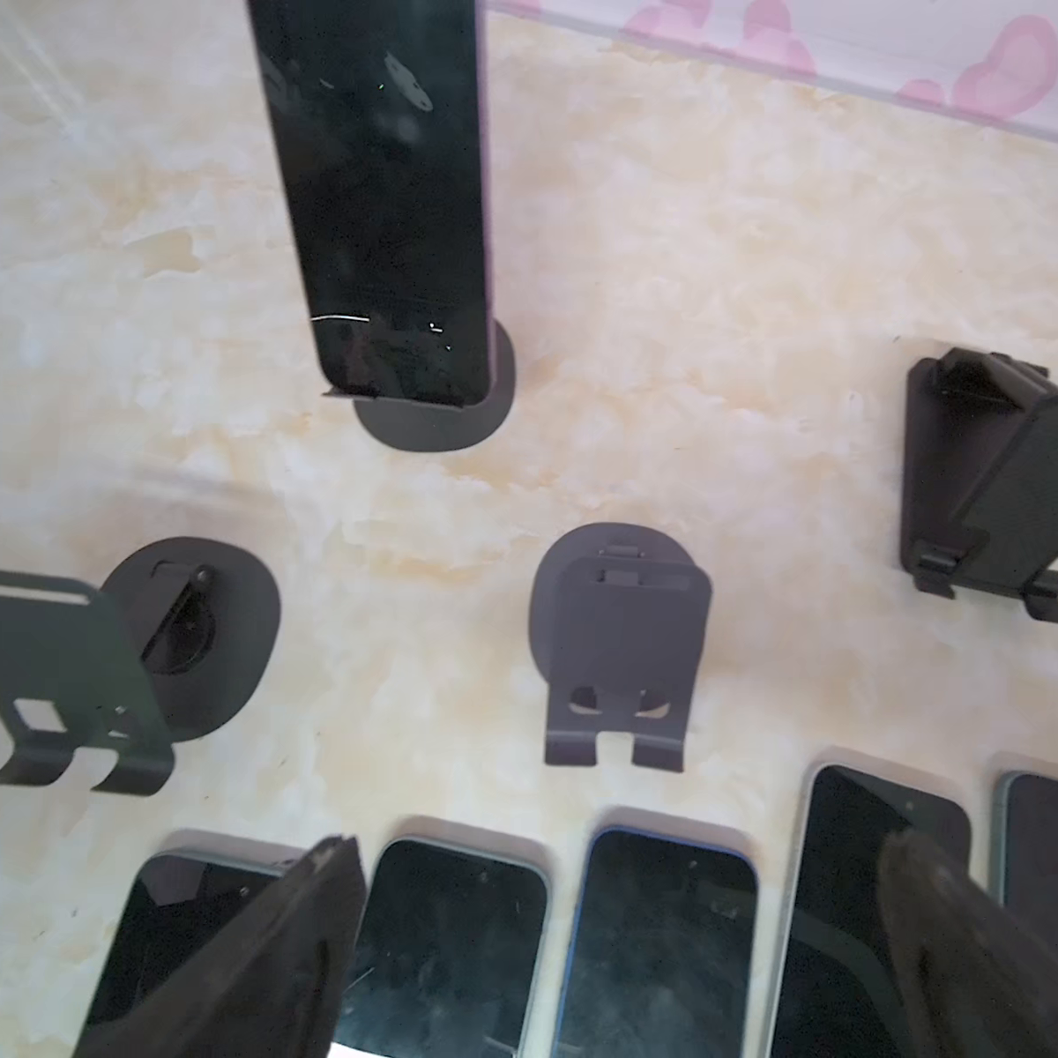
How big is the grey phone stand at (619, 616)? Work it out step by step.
Physical size ≈ 9.1 cm
Edge pixels: (613, 730), (624, 524)
Size in pixels = √((624 - 613)² + (730 - 524)²) = 206 px
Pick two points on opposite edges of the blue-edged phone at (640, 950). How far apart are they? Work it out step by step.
Physical size ≈ 6.9 cm
Edge pixels: (572, 940), (749, 967)
Size in pixels = √((749 - 572)² + (967 - 940)²) = 179 px
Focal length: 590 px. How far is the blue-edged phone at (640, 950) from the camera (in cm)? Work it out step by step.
Distance from the camera = focal length × physical size / size in pixels = 590 × 6.9 / 179 = 22.7 cm
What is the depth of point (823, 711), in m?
0.270
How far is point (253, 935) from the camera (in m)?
0.074
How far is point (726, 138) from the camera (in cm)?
36.9
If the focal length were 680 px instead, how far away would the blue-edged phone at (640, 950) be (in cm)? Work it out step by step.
Distance from the camera = focal length × physical size / size in pixels = 680 × 6.9 / 179 = 26.2 cm
